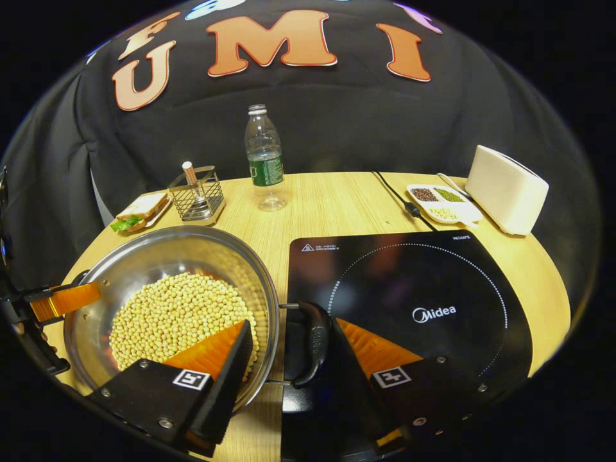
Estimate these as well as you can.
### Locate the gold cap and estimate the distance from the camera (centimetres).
No gold cap in this image

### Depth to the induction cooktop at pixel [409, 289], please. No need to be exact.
18 cm

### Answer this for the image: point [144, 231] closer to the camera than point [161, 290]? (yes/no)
No

